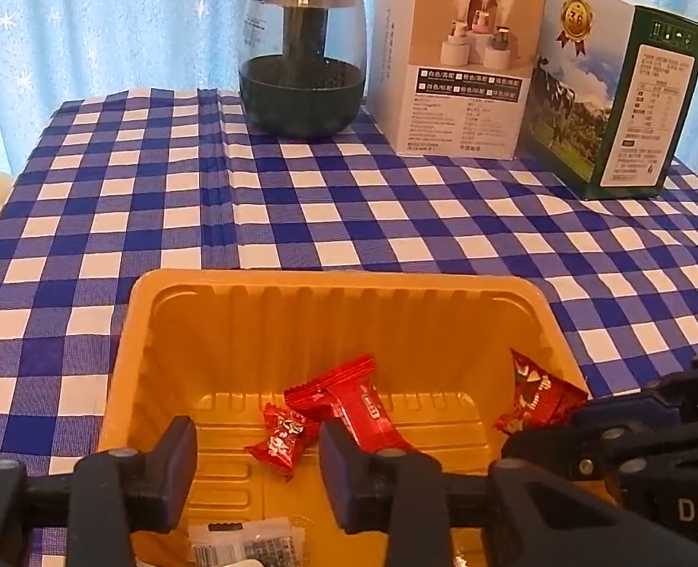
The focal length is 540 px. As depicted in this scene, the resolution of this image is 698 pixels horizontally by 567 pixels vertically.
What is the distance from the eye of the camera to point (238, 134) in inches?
20.37

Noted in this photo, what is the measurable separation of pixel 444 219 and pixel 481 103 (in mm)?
144

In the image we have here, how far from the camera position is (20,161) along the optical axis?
83.8cm

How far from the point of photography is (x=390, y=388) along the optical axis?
296 millimetres

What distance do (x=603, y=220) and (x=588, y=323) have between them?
6.00 inches

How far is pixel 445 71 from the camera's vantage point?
473mm

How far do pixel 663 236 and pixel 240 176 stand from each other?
1.334 feet

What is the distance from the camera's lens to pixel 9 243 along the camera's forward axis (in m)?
0.347

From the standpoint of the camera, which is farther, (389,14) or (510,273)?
(389,14)

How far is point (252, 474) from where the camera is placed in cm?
24.8

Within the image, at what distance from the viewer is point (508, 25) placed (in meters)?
0.451

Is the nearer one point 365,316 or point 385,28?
point 365,316

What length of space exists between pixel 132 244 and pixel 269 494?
0.213 metres

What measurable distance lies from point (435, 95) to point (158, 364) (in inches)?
14.74

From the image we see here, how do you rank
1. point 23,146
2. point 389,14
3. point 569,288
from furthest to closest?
1. point 23,146
2. point 389,14
3. point 569,288

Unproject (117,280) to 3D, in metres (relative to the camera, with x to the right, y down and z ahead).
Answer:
(-0.151, -0.003, 0.332)

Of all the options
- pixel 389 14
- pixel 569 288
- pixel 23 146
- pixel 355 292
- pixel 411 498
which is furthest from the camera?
pixel 23 146

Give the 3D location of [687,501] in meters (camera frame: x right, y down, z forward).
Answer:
(0.079, 0.047, 0.098)

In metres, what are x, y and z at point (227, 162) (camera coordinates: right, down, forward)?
(-0.105, -0.108, 0.466)

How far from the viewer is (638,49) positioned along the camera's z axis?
405 millimetres

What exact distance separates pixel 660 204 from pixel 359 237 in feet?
1.204

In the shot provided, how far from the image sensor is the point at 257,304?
0.856 ft

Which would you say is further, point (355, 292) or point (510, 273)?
point (510, 273)
